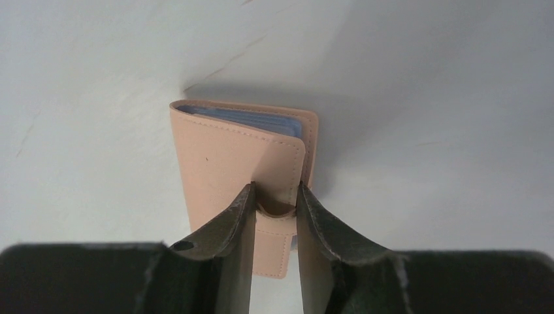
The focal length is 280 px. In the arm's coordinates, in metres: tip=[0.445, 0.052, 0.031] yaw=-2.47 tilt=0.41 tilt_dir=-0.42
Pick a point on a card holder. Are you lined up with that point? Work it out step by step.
Card holder: pixel (231, 153)
Spot straight below the gripper: (276, 189)
Offset right in the image ≈ -0.023 m
Offset up in the image ≈ 0.019 m
Image right, in the arm's axes = (cos(yaw), sin(yaw)) = (cos(-2.47), sin(-2.47)) = (-0.783, -0.622)
Image up, in the arm's axes = (-sin(yaw), cos(yaw)) = (0.622, -0.783)
Move = offset right × image right + offset up × image up = -0.023 × (-0.783, -0.622) + 0.019 × (0.622, -0.783) = (0.030, -0.001) m
Target = tip + move = (0.445, 0.052) + (0.030, -0.001) = (0.475, 0.051) m
Length of the move = √(0.030² + (-0.001)²) = 0.030 m
Lined up (within 0.02 m)? 0.030 ≥ 0.02, so no
